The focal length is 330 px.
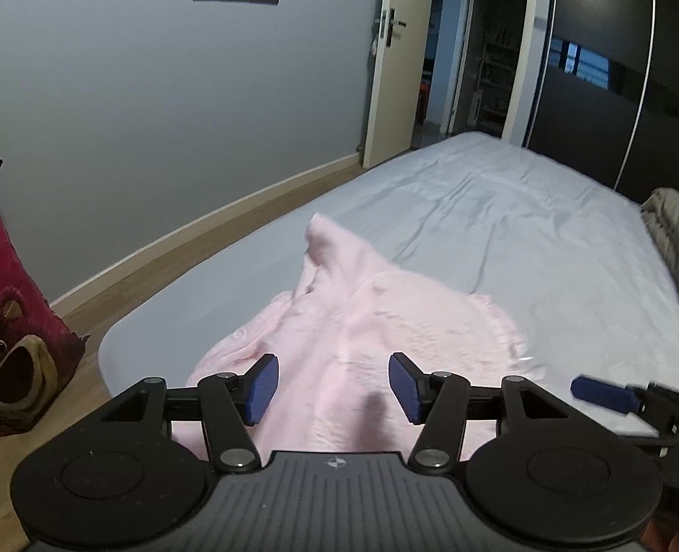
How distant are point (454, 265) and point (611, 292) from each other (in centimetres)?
36.7

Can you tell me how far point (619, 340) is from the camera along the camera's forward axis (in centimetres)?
40.3

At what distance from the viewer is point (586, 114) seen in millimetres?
1604

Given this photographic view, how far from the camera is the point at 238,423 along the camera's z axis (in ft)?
0.238

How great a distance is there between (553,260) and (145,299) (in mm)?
1207

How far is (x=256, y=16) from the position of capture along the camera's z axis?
0.954 meters

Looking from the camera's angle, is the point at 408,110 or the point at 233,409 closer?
the point at 233,409

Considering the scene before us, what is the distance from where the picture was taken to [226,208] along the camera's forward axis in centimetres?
139.7

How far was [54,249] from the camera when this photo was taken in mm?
785

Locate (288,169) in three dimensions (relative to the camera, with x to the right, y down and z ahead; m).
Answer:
(-0.252, -0.527, 1.578)

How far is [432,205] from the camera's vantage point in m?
0.681

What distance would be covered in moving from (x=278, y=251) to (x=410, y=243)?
0.219 metres

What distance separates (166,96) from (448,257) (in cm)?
101.1

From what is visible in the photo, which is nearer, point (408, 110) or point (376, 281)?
point (376, 281)

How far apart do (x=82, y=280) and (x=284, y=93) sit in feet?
3.686

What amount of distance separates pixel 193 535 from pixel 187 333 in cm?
37.2

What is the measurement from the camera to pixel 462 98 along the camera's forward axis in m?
3.082

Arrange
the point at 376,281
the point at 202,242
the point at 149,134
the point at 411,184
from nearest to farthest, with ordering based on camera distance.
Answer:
the point at 376,281 → the point at 411,184 → the point at 149,134 → the point at 202,242

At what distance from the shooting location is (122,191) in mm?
930

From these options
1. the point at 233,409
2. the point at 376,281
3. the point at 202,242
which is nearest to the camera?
the point at 233,409

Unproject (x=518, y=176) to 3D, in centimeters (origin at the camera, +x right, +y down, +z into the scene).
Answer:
(59.3, -33.3, 95.7)

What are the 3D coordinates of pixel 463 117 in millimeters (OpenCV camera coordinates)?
(1423, -1828, 3339)

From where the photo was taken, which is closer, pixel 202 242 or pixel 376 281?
pixel 376 281
